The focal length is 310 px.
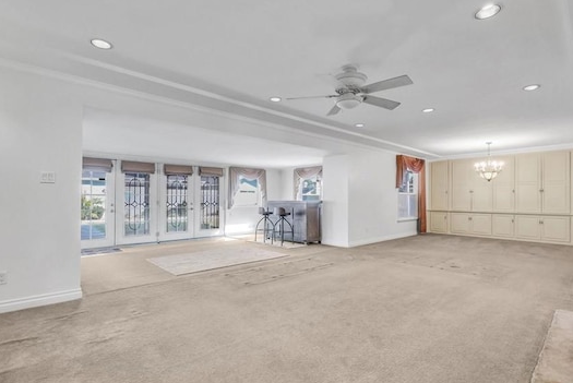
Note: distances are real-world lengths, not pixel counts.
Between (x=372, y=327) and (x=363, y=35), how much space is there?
2.36 meters

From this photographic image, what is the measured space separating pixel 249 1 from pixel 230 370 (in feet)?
7.81

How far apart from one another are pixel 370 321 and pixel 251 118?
3.24 metres

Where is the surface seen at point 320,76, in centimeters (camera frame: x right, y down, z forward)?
(35, -119, 328)

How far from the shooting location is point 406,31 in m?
2.38

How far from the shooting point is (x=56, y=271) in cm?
317

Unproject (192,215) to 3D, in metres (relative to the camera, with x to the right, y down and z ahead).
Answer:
(-2.62, 0.67, 8.78)

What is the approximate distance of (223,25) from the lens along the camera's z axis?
2.36 metres

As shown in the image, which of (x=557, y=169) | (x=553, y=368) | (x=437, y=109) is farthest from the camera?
(x=557, y=169)

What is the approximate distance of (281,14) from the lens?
2205 mm

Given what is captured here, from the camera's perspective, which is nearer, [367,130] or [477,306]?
[477,306]

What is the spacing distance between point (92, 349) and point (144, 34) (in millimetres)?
2382

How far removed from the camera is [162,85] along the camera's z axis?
344 cm

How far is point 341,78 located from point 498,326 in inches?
104

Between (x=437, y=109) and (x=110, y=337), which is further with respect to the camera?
(x=437, y=109)

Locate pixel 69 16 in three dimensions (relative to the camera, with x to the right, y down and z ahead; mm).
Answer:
(-1530, -1230, 2245)

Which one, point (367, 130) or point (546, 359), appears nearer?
point (546, 359)

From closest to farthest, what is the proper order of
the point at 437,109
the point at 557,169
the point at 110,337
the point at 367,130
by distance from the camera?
1. the point at 110,337
2. the point at 437,109
3. the point at 367,130
4. the point at 557,169

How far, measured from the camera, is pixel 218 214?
938 centimetres

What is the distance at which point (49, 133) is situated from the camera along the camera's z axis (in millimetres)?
3128

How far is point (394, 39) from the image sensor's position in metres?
2.51

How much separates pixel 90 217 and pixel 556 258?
9.38 meters

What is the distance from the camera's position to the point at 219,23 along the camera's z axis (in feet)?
7.63
